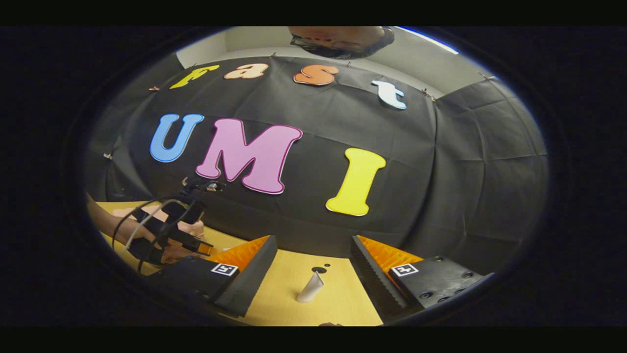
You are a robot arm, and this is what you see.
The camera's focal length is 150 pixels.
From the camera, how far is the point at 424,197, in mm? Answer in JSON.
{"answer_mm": 569}
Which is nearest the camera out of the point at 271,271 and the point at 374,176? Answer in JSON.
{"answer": "point at 271,271"}
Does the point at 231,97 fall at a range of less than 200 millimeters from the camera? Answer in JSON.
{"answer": false}
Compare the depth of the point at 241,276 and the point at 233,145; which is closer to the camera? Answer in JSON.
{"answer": "point at 241,276"}
